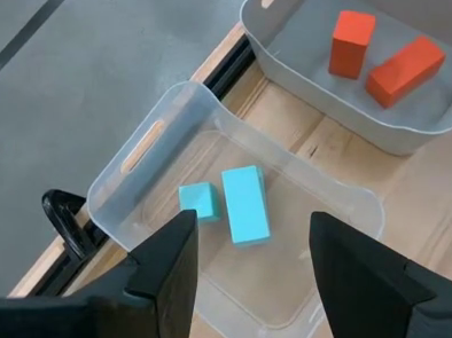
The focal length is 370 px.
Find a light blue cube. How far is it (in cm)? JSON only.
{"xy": [199, 195], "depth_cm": 31.9}
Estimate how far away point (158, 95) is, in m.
1.376
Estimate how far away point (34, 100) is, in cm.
146.6
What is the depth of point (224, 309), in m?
0.321
